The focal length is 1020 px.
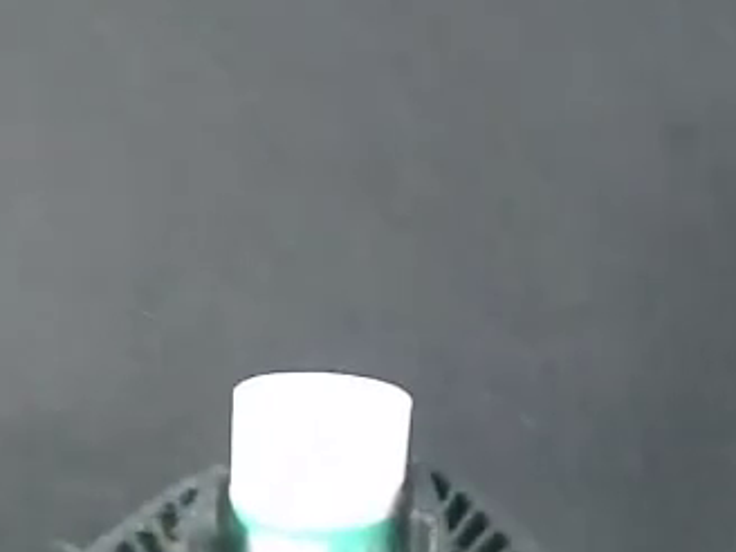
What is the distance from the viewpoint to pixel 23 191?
30.1cm

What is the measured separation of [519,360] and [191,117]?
0.381 ft

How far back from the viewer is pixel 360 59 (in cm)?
28.2

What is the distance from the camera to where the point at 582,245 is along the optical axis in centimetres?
25.4

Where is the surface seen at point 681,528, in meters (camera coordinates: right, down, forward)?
(0.072, 0.058, 0.231)

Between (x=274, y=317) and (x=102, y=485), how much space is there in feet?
0.217

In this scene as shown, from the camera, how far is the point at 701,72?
256 millimetres

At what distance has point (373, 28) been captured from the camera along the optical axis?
28.3cm

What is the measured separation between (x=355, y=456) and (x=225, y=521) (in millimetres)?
20

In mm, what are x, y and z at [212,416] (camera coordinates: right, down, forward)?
(-42, 37, 269)

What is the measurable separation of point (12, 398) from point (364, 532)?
0.193m

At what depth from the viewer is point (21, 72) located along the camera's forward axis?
12.22 inches

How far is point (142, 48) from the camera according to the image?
301 mm

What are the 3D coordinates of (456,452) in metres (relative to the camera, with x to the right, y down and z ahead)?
(0.022, 0.044, 0.249)

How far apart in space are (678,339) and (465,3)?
0.105 metres

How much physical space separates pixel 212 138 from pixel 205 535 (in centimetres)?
18.4

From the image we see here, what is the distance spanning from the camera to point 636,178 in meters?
0.254

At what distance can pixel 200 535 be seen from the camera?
12.0 centimetres
